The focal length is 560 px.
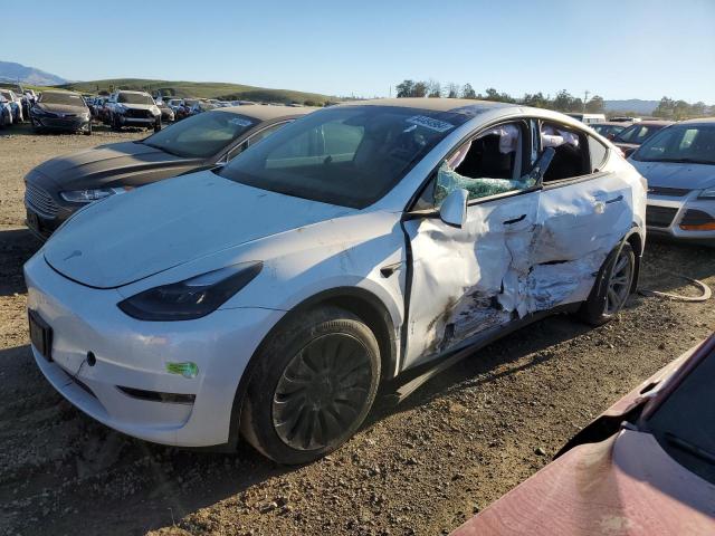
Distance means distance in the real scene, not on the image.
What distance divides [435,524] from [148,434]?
1.30 meters

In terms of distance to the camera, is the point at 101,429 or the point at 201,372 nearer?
the point at 201,372

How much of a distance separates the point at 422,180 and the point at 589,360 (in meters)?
2.06

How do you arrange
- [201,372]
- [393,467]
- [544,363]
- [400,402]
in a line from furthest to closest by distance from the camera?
[544,363]
[400,402]
[393,467]
[201,372]

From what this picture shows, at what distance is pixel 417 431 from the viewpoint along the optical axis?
123 inches

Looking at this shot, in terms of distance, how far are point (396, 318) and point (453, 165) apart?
1.04 metres

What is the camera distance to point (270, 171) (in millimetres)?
3553

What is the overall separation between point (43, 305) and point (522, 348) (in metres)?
3.16

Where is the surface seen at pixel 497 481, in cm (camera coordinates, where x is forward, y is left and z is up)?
(279, -69, -106)

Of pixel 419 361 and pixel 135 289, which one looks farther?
pixel 419 361

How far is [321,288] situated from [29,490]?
1575mm

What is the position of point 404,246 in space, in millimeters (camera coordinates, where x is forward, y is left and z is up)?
(2857, -240, 110)

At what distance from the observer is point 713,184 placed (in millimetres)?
6738

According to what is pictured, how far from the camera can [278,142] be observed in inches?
156

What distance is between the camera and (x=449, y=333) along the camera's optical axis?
3260 mm

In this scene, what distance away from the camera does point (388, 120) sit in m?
3.63

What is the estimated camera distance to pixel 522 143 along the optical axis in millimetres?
3785

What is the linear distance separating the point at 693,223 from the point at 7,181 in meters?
10.7

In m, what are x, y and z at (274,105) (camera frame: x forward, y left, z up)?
(7.22, 1.07, 2.08)

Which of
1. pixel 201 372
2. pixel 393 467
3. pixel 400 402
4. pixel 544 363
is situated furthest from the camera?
pixel 544 363

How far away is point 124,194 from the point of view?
3615 millimetres

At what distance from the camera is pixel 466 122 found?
3.39 m
